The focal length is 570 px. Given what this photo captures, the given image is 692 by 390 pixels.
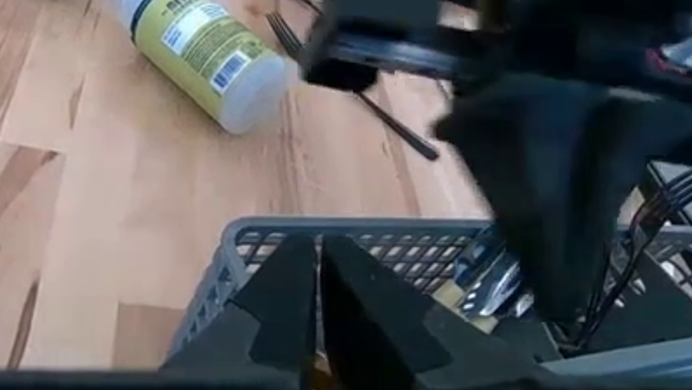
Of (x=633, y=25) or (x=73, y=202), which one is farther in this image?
(x=73, y=202)

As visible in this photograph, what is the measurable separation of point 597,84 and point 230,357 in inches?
6.81

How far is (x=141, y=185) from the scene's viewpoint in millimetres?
362

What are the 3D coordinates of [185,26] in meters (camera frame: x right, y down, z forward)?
(-0.116, -0.121, 0.391)

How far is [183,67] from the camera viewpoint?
0.394 m

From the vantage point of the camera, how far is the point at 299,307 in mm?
74

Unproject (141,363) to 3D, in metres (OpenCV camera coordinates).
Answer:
(-0.109, 0.090, 0.294)

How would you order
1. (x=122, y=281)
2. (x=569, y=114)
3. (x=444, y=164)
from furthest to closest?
(x=444, y=164) > (x=122, y=281) > (x=569, y=114)

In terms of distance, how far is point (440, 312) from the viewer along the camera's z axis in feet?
0.248

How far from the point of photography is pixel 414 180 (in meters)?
0.495

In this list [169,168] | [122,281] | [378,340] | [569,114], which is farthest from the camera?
[169,168]

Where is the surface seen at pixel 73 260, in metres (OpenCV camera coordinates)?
(-0.157, 0.038, 0.310)

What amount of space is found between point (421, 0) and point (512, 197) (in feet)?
0.235

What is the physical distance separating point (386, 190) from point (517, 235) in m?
0.273

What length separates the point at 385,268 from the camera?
89 mm

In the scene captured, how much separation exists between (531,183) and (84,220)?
25.6cm

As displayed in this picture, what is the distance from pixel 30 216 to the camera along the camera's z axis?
31.1 centimetres

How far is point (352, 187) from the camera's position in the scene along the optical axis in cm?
45.4

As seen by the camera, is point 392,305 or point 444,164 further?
point 444,164

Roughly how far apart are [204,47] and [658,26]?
28.3 cm

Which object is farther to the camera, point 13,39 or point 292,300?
point 13,39

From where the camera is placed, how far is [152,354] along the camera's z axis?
0.300m

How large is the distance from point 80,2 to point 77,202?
0.209 meters
